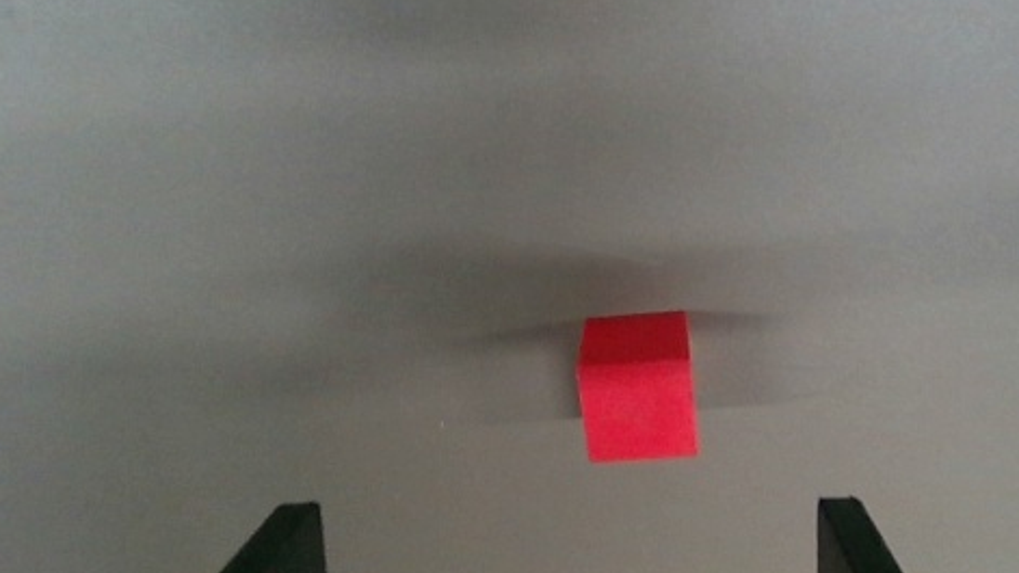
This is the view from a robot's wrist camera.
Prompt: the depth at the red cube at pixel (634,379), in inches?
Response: 10.1 in

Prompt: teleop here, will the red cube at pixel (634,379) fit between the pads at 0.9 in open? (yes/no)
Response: no

